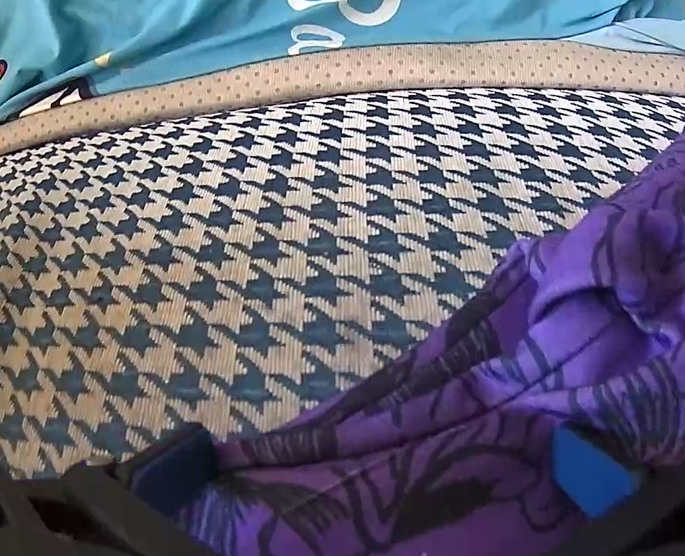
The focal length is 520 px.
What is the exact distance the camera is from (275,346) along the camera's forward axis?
18.6 centimetres

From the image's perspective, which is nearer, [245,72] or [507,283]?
[507,283]

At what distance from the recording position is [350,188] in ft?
0.801

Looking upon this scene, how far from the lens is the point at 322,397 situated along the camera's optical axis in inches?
6.69

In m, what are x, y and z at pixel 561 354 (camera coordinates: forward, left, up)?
(0.135, -0.061, -0.021)

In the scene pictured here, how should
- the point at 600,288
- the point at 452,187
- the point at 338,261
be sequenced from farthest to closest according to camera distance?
1. the point at 452,187
2. the point at 338,261
3. the point at 600,288

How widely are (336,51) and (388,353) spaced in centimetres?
22.8

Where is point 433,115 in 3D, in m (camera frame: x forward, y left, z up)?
(0.287, -0.052, 0.094)

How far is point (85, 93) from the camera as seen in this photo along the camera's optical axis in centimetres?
33.0

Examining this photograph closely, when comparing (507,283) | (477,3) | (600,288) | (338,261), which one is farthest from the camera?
(477,3)

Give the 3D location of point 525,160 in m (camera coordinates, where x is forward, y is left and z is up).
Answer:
(0.247, -0.092, 0.060)

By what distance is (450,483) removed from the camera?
0.119 m

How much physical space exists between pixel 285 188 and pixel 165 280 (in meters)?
0.074

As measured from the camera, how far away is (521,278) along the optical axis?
0.176 m

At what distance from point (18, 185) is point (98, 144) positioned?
0.202 feet

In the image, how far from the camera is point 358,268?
0.208m

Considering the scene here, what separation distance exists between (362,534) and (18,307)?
0.193 metres

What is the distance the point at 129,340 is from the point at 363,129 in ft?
0.551

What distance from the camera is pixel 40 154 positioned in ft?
1.049

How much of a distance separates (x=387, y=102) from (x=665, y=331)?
0.228 meters

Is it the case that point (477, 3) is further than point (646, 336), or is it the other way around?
point (477, 3)

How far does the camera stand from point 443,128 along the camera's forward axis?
0.275 metres

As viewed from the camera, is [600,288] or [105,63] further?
[105,63]
